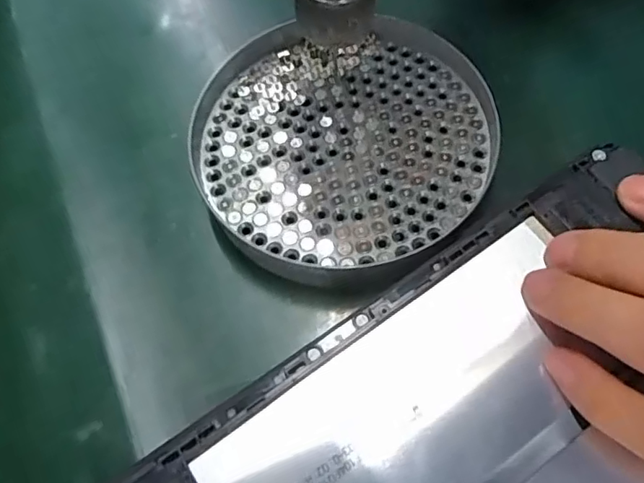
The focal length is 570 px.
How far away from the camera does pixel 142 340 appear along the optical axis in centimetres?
20.3

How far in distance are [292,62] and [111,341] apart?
0.129m

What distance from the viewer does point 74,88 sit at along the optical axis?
25.8 centimetres

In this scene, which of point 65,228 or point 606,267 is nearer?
point 606,267

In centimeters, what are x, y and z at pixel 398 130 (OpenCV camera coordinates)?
(3.0, -4.4, 22.2)

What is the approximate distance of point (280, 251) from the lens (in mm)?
204

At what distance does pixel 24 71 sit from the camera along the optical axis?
263mm

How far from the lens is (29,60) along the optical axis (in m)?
0.265

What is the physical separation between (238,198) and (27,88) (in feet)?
0.381

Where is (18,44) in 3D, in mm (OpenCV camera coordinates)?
(-136, -89, 270)

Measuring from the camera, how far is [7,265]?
22.1cm

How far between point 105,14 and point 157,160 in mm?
91

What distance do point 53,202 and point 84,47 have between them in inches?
3.28

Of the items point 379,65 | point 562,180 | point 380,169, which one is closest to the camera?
point 562,180

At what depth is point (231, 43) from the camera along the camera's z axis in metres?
0.264

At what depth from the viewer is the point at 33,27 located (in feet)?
0.894

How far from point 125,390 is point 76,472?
0.089ft

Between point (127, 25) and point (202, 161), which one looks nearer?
point (202, 161)

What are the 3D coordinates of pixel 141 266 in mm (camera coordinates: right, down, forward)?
(-65, 9, 215)

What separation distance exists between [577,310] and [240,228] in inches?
4.59

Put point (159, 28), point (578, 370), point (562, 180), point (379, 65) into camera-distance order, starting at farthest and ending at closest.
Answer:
point (159, 28)
point (379, 65)
point (562, 180)
point (578, 370)

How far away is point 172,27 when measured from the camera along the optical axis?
272mm
